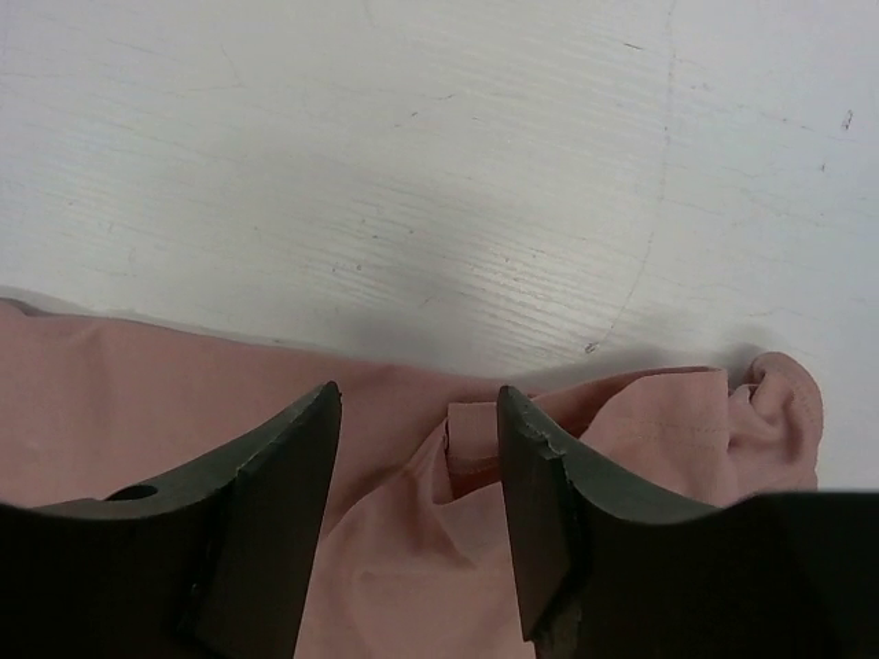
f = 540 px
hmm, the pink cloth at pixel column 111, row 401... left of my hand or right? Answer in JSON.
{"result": "left"}
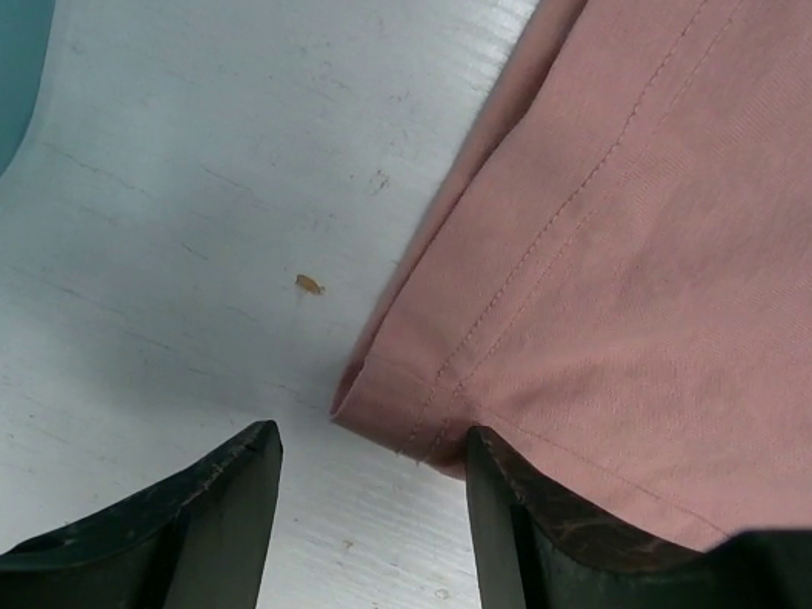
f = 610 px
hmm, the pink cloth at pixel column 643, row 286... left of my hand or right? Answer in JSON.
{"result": "right"}
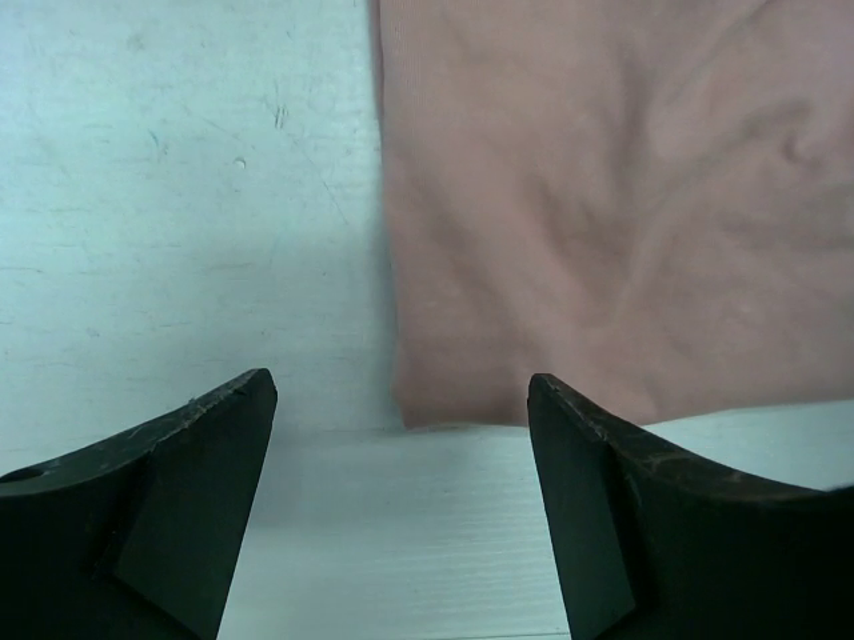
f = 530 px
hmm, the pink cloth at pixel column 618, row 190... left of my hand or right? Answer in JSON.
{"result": "right"}
